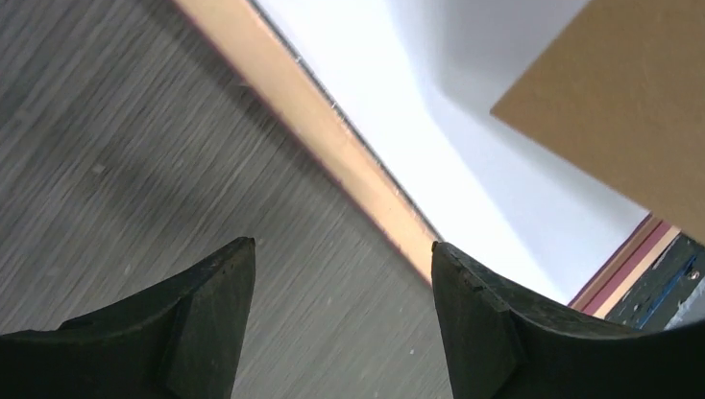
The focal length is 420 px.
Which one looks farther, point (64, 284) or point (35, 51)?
point (64, 284)

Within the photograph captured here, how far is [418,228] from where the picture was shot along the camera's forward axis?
0.691 ft

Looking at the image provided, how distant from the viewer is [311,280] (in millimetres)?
203

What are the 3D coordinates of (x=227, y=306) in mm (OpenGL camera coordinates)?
(-34, -29, -114)

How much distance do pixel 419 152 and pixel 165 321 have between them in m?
0.15

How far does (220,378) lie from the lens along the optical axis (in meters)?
0.11

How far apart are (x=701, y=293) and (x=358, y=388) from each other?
1.311 ft

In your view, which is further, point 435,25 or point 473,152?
point 473,152

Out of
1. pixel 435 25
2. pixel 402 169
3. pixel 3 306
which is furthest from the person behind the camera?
pixel 402 169

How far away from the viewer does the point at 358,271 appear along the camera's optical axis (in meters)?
0.21

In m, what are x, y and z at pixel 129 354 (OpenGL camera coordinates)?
(-0.034, -0.024, -0.063)

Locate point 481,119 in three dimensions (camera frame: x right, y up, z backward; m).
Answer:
(0.067, 0.042, -0.216)

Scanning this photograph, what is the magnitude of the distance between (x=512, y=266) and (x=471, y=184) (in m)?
0.08

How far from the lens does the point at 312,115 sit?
159 millimetres

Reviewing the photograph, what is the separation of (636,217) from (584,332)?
0.31m

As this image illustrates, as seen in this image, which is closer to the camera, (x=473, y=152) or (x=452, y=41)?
(x=452, y=41)

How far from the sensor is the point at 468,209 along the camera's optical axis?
234 millimetres

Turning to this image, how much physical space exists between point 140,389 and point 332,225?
0.438 feet

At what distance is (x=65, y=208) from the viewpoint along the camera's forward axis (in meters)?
0.14

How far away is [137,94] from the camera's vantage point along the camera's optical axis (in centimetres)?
14.1

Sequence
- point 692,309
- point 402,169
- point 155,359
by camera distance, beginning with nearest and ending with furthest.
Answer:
point 155,359
point 402,169
point 692,309

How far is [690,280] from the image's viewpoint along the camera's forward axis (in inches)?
15.86

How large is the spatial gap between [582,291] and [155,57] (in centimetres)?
32.4
